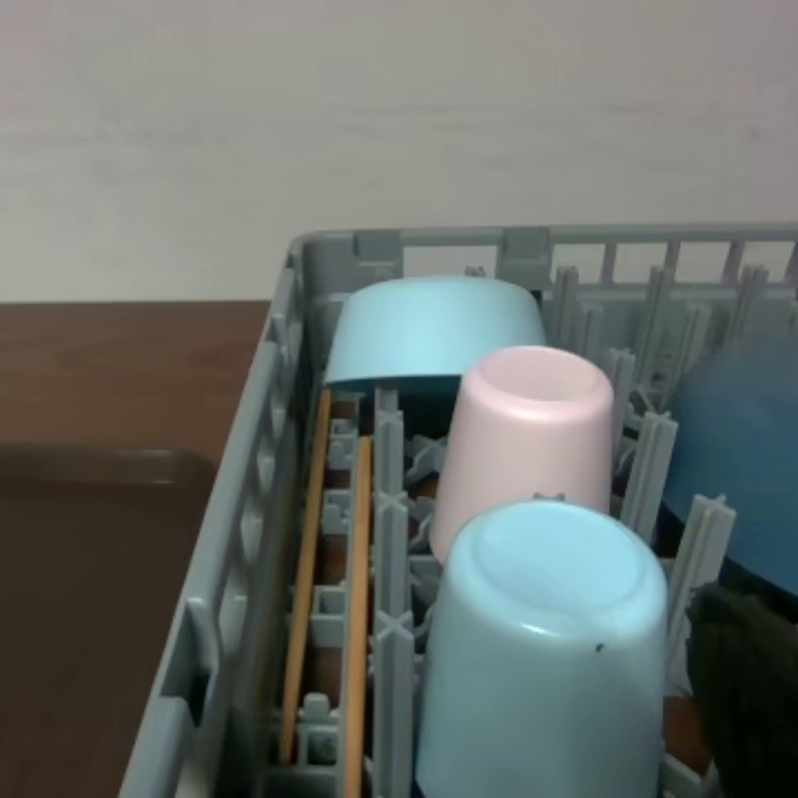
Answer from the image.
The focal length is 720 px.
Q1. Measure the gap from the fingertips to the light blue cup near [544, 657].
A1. 10.1 cm

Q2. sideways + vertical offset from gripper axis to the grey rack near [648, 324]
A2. right 19.8 cm; down 7.1 cm

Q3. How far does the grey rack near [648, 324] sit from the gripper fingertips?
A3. 40.4 cm

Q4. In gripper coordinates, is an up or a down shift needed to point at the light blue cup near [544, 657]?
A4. down

